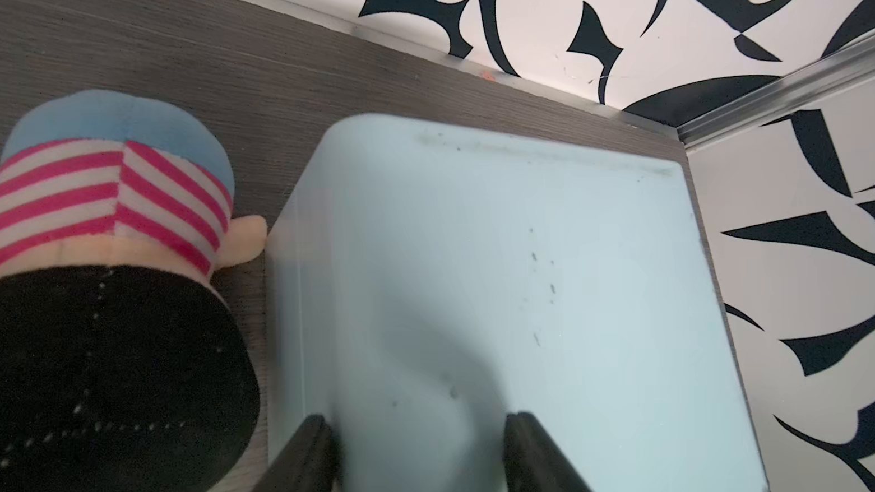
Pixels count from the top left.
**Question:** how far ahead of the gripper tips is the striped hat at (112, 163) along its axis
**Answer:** 8 centimetres

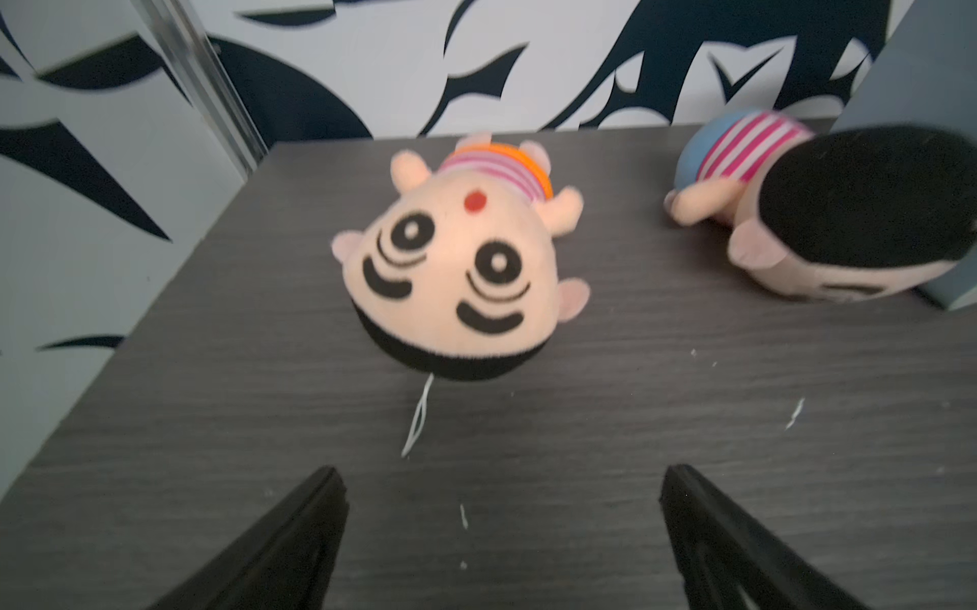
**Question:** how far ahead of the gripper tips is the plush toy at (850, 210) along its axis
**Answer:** 11 centimetres

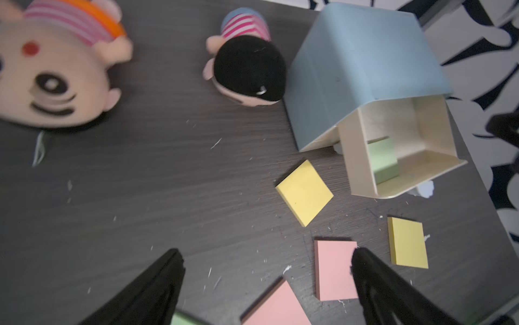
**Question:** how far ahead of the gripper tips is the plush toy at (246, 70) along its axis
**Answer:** 21 centimetres

